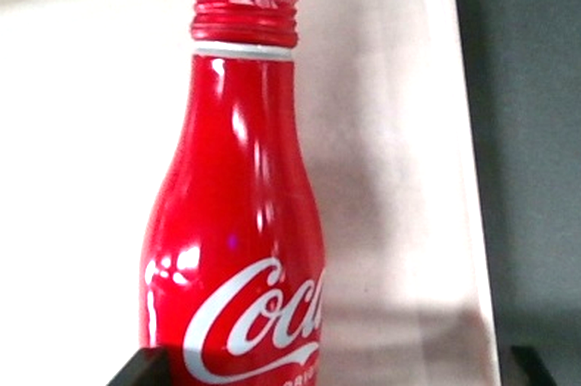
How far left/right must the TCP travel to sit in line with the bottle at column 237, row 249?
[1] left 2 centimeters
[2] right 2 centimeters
1
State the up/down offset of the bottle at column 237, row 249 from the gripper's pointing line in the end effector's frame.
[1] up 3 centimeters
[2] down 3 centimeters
1
